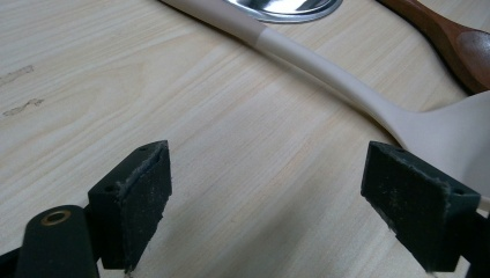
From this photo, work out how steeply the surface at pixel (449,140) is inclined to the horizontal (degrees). 3
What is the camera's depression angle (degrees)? 60
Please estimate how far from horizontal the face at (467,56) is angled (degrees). 3
